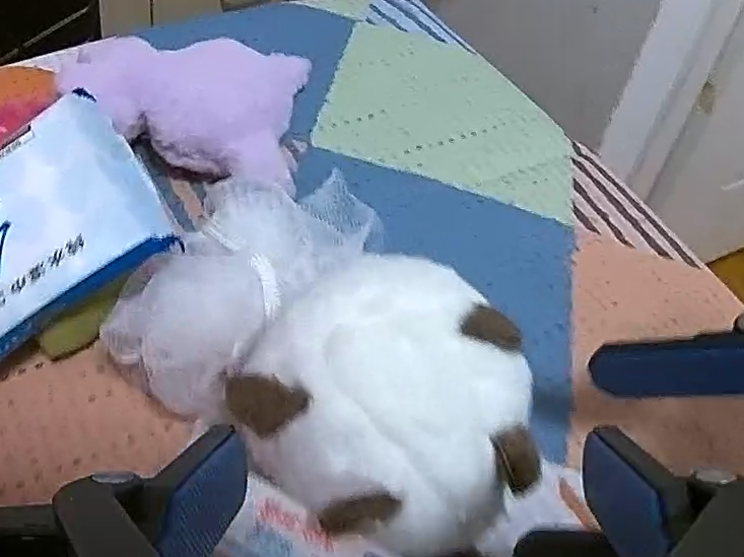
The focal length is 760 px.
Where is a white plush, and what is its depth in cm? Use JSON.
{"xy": [406, 413], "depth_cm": 17.3}
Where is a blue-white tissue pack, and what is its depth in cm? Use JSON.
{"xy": [56, 211], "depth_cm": 21.1}
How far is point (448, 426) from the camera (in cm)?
17.6
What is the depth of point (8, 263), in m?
0.20
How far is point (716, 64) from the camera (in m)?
0.85
